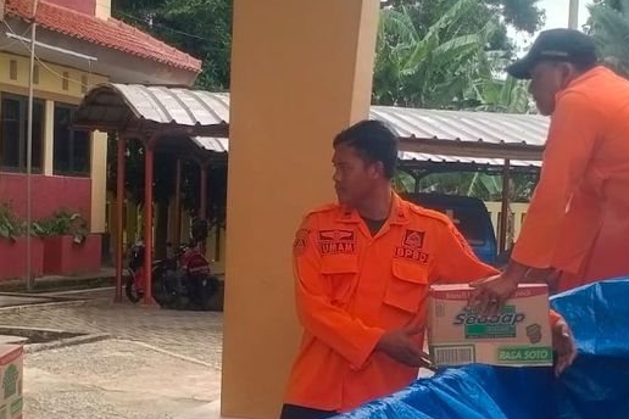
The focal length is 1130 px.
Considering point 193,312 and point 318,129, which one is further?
point 193,312

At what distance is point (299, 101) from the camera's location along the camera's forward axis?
4.57m

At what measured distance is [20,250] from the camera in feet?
54.1

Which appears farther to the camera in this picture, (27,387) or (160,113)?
(160,113)

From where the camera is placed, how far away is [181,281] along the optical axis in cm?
1551

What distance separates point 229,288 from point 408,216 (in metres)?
1.00

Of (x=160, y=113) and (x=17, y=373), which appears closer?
(x=17, y=373)

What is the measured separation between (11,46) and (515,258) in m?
14.3

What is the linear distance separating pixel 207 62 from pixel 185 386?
15888 mm

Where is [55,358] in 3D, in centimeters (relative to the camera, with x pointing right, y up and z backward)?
(-235, -135, -1009)

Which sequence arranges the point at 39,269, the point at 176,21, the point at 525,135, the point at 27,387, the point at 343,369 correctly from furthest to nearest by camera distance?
the point at 176,21
the point at 39,269
the point at 525,135
the point at 27,387
the point at 343,369

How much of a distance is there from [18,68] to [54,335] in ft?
23.4

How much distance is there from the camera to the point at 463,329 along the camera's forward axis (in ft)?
11.5

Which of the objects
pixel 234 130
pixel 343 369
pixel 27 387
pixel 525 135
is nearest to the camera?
pixel 343 369

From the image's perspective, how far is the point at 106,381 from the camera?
9098mm

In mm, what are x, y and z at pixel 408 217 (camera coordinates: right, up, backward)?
(334, -31, -4026)

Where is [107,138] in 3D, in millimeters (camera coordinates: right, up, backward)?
(-3670, 1253, -20128)

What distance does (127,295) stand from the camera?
52.8 ft

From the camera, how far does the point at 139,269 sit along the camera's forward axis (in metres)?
16.2

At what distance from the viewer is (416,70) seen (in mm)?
22052

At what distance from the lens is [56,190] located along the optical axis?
722 inches

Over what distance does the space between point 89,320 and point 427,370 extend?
9.51 metres

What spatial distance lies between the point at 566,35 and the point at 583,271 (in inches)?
50.3
